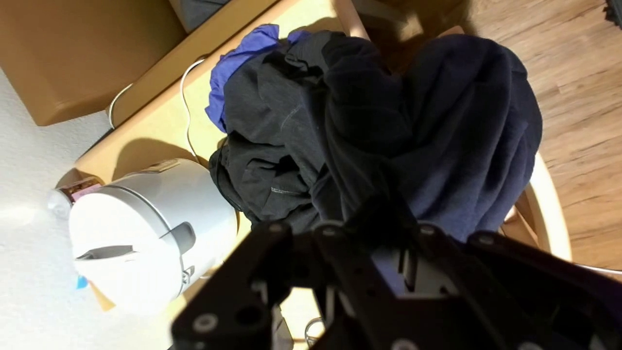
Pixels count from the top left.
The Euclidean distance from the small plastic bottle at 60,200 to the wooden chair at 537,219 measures 1033 millimetres.
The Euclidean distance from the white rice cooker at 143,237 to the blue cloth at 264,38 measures 409 millimetres.
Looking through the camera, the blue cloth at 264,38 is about 638 millimetres away.
